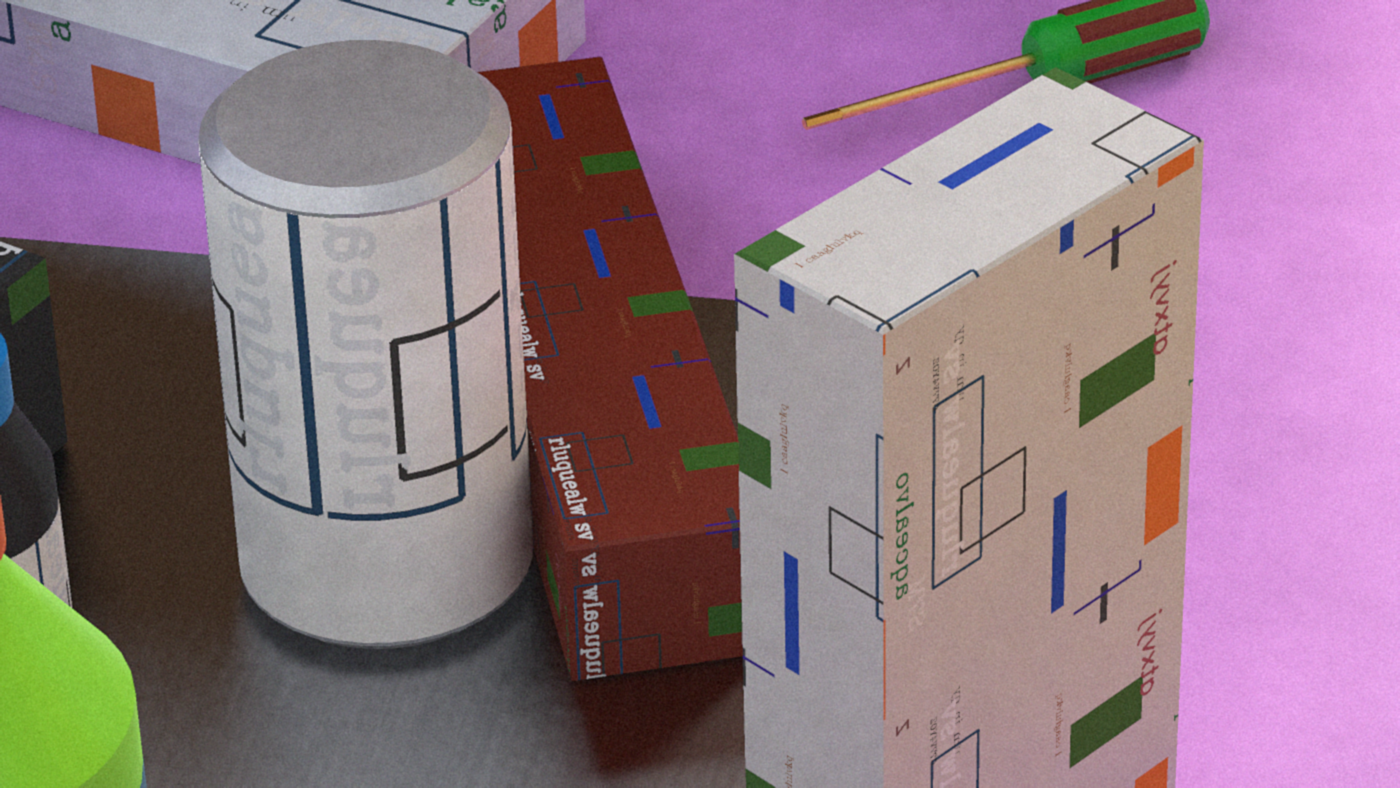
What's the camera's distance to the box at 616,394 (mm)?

About 1104 mm

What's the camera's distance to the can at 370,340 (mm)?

About 1038 mm

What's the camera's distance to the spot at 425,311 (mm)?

About 1038 mm

